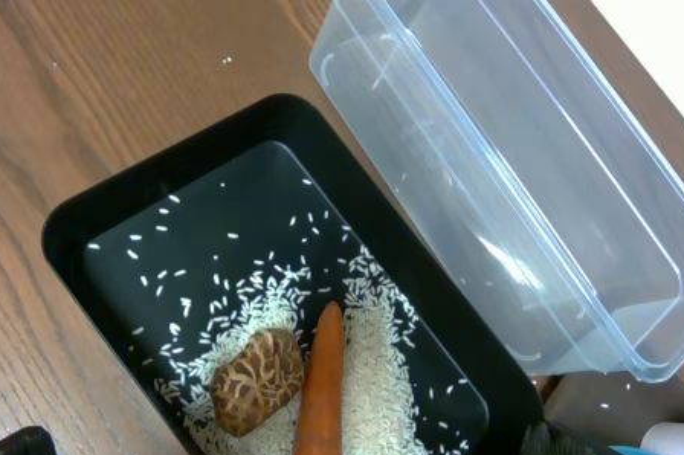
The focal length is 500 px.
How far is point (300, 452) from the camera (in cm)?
27.2
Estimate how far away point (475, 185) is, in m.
0.29
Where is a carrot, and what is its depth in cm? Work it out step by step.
Location: (316, 451)
Edges: (298, 422), (340, 426)
Span in the image = √((340 − 298)² + (426 − 422)²) = 42 px
True span ≈ 2.4 cm
Depth = focal length × true span / span in the image = 500 × 2.4 / 42 = 28.6 cm
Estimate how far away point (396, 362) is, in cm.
32.6
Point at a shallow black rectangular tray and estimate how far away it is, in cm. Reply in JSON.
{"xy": [269, 147], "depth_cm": 34.6}
